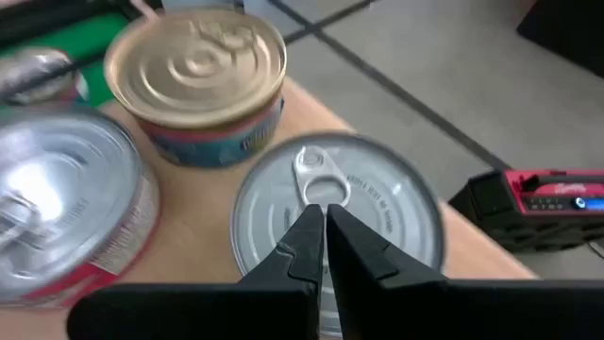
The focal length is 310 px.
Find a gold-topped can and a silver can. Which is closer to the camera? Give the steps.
Gold-topped can: at (195, 60), depth ≈ 15.3 cm
Silver can: at (370, 182), depth ≈ 13.2 cm
Comparison: 13.2 < 15.3
Answer: silver can
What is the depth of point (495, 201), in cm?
88.0
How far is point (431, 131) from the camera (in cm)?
150.8
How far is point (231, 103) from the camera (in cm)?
13.6
